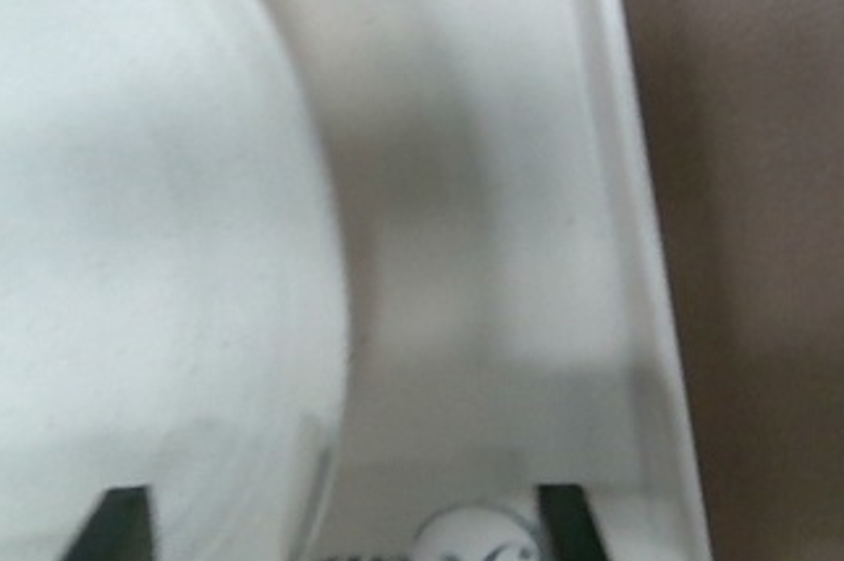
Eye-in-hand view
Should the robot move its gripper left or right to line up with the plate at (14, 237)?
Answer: left
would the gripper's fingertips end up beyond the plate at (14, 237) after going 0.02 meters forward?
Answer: no
